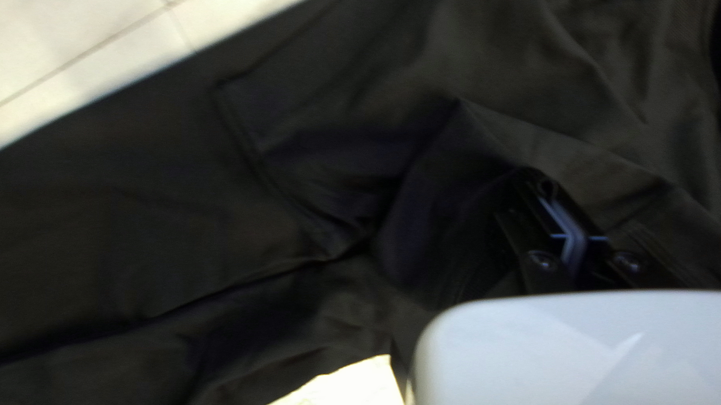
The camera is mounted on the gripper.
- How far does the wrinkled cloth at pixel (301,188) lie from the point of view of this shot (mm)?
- about 210 millimeters
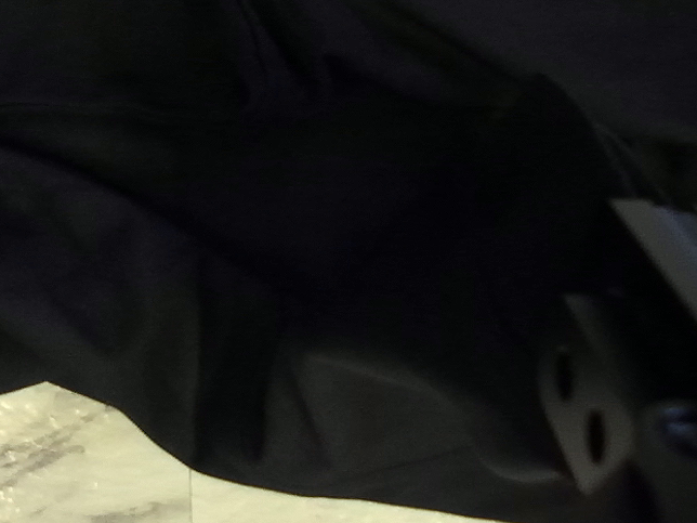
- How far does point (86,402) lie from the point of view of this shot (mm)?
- about 338 millimeters
